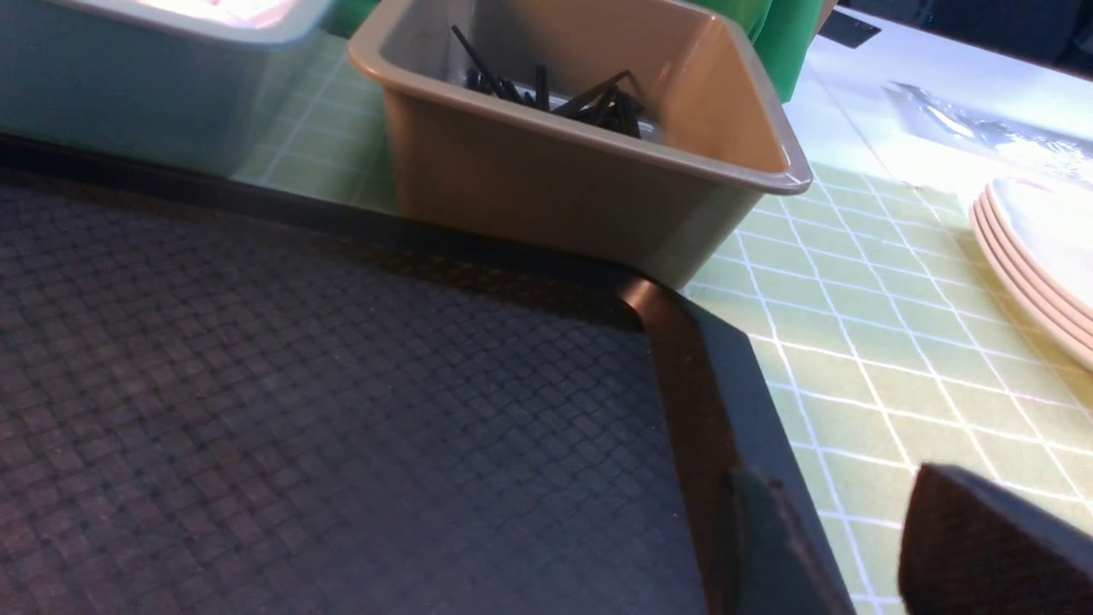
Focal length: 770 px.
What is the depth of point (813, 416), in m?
0.376
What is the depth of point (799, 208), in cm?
56.7
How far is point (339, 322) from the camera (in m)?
0.332
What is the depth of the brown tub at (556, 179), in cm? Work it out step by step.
Real size ≈ 20.5 cm
Edge pixels: (391, 144), (797, 144)
Size in pixels = 797 - 391 = 406 px
Depth = focal length × real size / size in pixels = 770 × 20.5 / 406 = 38.9 cm
